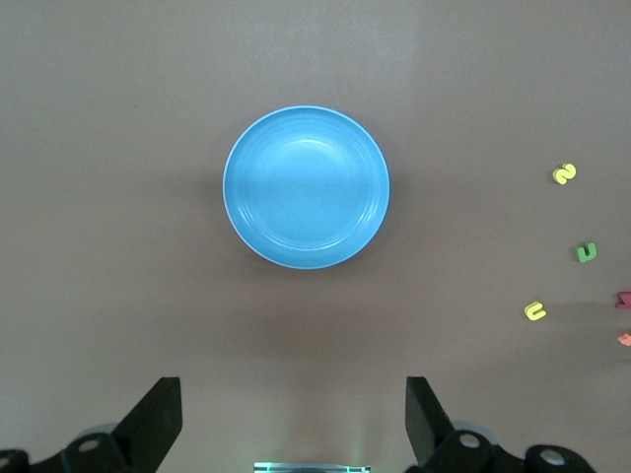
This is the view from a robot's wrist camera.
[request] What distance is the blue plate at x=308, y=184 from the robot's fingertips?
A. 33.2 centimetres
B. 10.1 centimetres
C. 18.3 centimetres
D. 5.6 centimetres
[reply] A
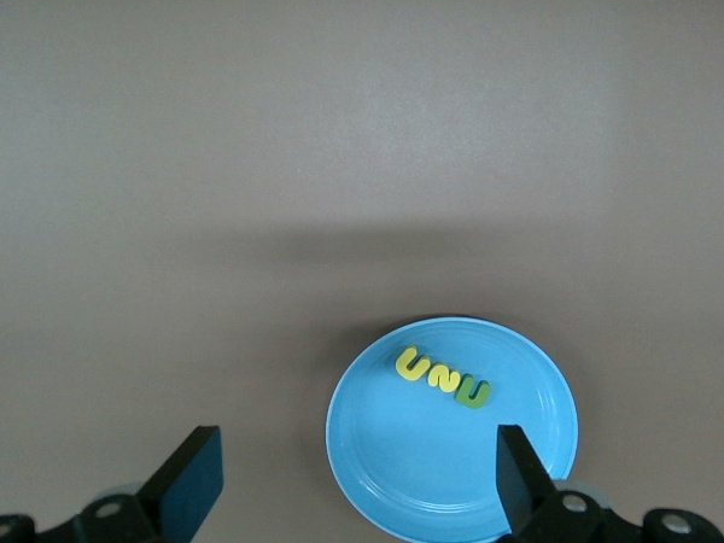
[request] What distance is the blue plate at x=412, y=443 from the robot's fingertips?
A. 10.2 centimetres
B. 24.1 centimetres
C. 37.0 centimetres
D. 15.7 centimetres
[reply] B
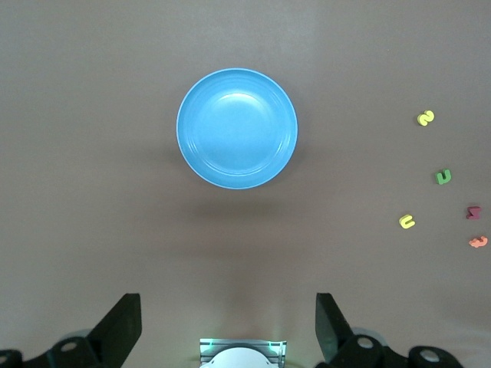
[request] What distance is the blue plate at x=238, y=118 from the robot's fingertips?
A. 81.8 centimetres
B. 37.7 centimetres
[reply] B
